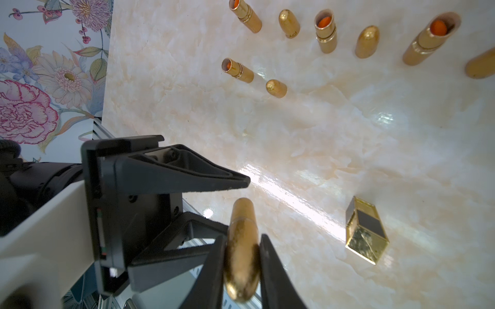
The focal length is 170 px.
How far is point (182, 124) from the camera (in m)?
0.349
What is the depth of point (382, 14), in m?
0.181
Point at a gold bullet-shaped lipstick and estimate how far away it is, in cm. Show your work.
Location: (241, 266)
Endpoints: (225, 249), (259, 249)
Span in the image = 259 − 225 = 34 px
True span ≈ 1.6 cm
Distance from the camera = focal length × true span / span in the image = 170 × 1.6 / 34 = 8.0 cm
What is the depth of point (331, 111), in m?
0.211
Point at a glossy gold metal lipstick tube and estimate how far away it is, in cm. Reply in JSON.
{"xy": [427, 42], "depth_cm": 13.4}
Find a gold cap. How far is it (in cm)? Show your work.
Location: (368, 39)
Endpoints: (362, 58), (373, 25)
Span in the image = √((373 − 362)² + (58 − 25)²) = 35 px
True span ≈ 3.4 cm
Distance from the camera = focal length × true span / span in the image = 170 × 3.4 / 35 = 16.5 cm
